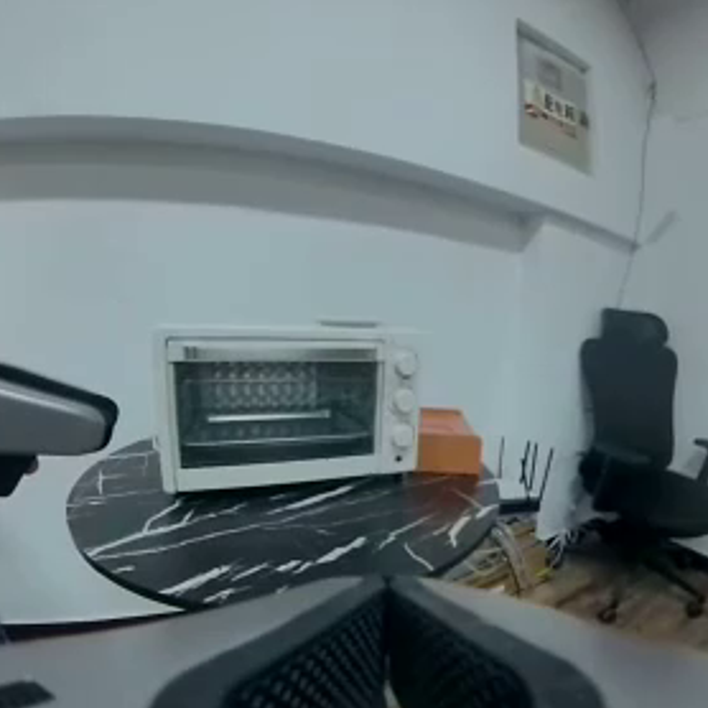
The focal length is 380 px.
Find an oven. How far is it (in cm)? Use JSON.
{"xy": [276, 406], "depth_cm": 57.5}
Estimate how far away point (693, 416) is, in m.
1.473
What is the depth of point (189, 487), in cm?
53.1
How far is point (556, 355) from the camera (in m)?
1.487
